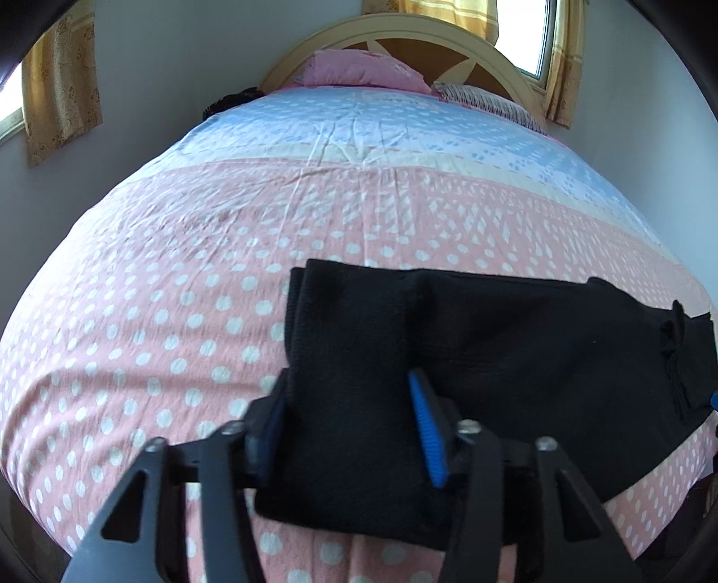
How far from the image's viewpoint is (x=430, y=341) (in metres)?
0.129

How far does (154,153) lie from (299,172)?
1443 mm

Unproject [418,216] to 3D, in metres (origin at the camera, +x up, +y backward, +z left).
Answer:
(0.077, -0.224, -0.058)

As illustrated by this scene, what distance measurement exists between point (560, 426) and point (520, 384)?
34 mm

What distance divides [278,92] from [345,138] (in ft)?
2.948

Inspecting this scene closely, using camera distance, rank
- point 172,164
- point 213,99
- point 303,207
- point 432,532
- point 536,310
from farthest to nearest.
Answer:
point 213,99 → point 172,164 → point 303,207 → point 536,310 → point 432,532

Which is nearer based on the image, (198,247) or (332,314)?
(332,314)

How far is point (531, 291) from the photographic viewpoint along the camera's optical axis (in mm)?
152

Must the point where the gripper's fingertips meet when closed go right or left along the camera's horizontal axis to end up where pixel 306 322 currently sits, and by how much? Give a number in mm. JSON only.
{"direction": "left", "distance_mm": 20}

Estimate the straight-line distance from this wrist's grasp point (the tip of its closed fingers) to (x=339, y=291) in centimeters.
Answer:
4.2

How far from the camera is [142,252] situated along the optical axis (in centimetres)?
17.0

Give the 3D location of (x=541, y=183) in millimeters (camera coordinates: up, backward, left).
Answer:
(206, -347, -322)

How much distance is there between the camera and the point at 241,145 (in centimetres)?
33.4

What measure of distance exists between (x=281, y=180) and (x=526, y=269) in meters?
0.242

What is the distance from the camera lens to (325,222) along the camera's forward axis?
0.677ft

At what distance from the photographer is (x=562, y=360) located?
124 millimetres

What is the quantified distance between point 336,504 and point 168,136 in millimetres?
1817

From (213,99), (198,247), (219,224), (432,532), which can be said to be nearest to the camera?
(432,532)

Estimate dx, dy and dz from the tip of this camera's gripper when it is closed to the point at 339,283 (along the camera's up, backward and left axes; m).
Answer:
(0.046, -0.008, 0.006)

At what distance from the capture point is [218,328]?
13.5 centimetres

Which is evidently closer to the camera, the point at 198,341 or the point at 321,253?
the point at 198,341

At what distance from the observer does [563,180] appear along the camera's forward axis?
41.5cm

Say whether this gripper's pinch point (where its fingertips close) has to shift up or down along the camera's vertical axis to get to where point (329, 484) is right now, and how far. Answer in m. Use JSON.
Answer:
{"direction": "down", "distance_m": 0.027}

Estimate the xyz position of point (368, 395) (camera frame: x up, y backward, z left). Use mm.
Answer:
(-35, -105, -7)

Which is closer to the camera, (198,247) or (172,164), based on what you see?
(198,247)

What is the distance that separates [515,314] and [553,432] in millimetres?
73

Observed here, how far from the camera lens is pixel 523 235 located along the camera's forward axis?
22.7 centimetres
